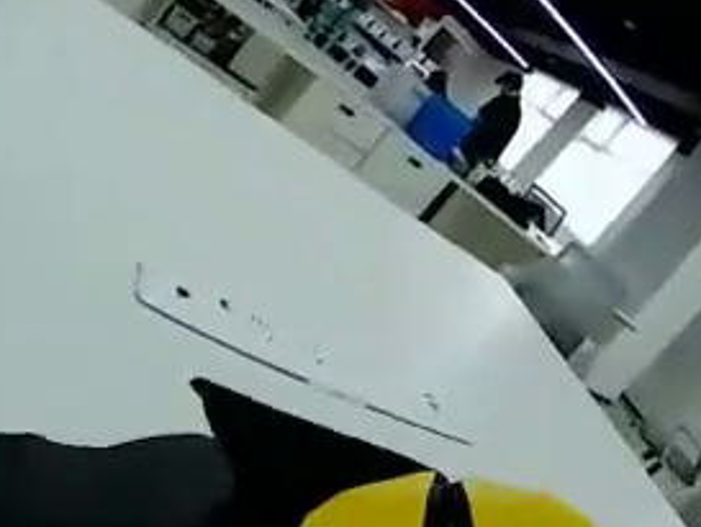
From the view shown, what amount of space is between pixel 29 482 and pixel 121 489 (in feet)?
0.136

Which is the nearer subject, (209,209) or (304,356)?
(304,356)

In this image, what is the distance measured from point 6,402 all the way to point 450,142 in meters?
2.491

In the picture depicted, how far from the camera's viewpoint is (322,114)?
2187mm

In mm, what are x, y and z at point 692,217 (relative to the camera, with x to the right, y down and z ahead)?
(2698, -364, 3690)

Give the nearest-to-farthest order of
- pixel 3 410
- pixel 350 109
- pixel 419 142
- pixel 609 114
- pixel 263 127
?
pixel 3 410, pixel 263 127, pixel 350 109, pixel 419 142, pixel 609 114

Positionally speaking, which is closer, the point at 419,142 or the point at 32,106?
the point at 32,106

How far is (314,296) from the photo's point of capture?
1.561ft

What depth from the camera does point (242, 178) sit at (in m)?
0.585

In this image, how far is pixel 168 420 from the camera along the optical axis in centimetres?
25.3

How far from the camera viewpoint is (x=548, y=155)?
525.3cm

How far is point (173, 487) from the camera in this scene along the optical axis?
0.711 feet

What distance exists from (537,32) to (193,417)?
19.415 ft

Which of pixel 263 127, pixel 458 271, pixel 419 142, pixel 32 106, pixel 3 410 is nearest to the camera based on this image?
pixel 3 410

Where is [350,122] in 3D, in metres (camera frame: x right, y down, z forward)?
(-0.009, -0.589, 2.226)

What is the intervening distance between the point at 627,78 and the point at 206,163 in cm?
542.9

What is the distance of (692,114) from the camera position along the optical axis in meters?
4.292

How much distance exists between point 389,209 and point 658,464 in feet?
8.796

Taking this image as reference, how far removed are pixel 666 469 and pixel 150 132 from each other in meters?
3.015

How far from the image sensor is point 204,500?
0.222 meters

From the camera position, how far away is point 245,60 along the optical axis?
4253 millimetres

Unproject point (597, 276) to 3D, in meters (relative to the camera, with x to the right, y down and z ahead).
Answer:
(1.316, 0.074, 2.699)

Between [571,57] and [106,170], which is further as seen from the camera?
[571,57]
